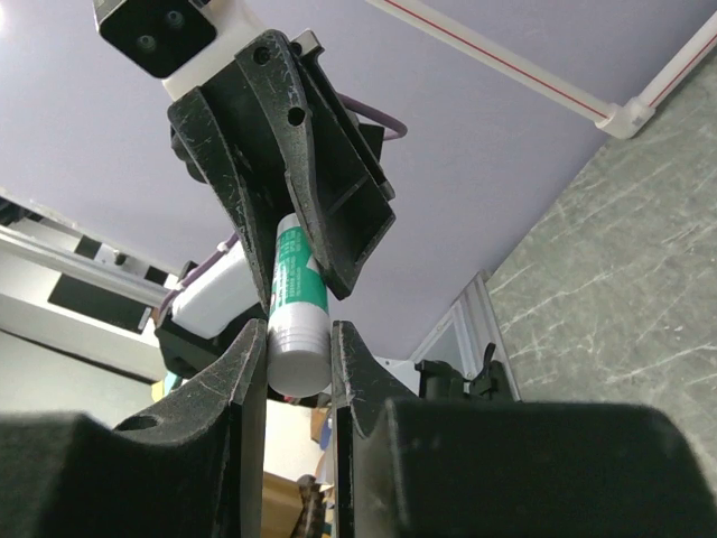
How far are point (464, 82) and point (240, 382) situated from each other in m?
0.665

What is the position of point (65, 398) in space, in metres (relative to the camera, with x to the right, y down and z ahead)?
(-1.980, 0.874, 3.140)

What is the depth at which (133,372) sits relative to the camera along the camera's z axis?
344.3cm

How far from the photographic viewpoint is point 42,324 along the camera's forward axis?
322.9cm

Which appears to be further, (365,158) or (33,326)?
(33,326)

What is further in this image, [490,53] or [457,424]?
[490,53]

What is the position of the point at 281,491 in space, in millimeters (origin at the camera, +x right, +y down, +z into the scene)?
(-257, 738, 1598)

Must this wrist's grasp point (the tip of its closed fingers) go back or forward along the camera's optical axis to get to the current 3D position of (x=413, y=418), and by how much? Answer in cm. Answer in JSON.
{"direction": "back", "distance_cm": 10.8}

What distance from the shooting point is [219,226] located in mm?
872

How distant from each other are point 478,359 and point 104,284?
0.664 meters

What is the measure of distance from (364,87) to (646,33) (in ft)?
1.196

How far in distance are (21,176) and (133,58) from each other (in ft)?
2.616

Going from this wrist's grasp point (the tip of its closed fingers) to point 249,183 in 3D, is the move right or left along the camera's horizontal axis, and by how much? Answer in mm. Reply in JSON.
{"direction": "left", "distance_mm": 32}

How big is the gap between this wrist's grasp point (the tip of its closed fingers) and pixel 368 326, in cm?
81.4

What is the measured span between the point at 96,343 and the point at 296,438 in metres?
1.556

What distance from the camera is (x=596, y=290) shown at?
1.992 ft

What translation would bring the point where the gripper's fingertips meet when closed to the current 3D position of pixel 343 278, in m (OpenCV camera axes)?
(0.010, -0.014, 0.035)

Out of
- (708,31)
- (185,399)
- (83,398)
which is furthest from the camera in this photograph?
(83,398)

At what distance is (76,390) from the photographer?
3.205 meters

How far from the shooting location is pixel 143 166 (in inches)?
31.76

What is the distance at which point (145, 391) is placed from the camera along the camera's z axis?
3.402 m

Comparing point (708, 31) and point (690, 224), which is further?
point (708, 31)

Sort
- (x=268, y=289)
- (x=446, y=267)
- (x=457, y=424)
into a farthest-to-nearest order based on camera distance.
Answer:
1. (x=446, y=267)
2. (x=268, y=289)
3. (x=457, y=424)

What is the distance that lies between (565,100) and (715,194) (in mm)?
202

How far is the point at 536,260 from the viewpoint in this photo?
2.446 ft

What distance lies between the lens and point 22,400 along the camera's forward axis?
9.862 feet

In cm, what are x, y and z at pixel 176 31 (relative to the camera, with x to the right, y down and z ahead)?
(-8.6, -11.1, 22.1)
